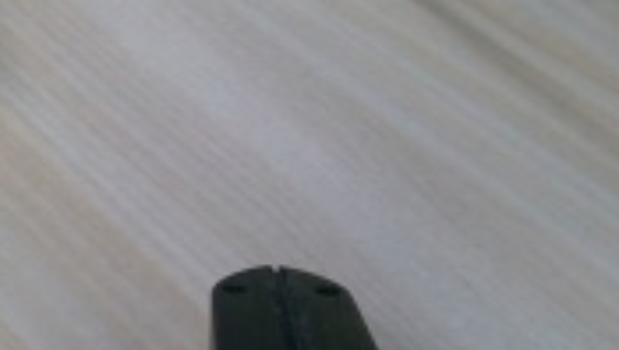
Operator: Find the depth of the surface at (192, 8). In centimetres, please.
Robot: 16.8 cm
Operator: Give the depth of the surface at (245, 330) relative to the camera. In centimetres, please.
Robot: 8.8 cm
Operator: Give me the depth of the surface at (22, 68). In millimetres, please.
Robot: 159 mm
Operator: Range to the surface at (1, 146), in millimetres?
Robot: 151 mm
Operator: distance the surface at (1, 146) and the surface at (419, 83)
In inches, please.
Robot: 3.4 in
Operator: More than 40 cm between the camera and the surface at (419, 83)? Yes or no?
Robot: No
